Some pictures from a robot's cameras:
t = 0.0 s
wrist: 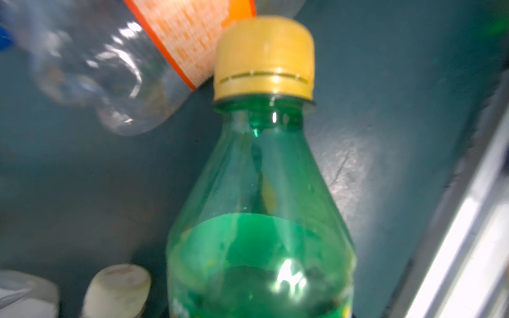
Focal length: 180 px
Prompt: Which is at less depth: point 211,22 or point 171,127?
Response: The closer one is point 211,22.

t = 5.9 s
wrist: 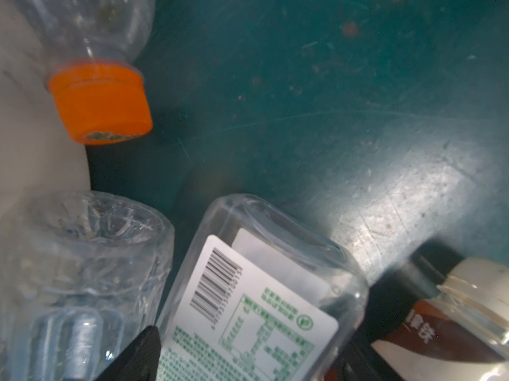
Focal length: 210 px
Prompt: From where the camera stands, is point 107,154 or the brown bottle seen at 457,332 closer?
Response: The brown bottle seen at 457,332 sits closer.

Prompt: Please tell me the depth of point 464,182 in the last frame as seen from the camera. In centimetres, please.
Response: Point 464,182 in the last frame sits about 10.5 cm away.

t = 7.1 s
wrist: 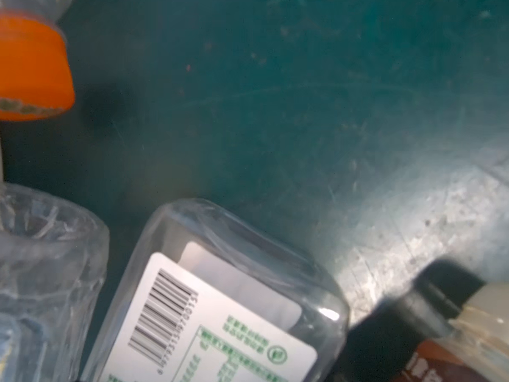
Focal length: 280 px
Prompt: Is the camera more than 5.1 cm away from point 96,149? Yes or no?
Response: Yes.

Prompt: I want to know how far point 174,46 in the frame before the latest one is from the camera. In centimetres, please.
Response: Around 10.6 cm.

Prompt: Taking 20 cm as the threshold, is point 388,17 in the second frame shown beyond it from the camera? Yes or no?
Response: No.

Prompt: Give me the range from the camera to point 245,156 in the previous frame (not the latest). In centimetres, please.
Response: That's 11.0 cm.

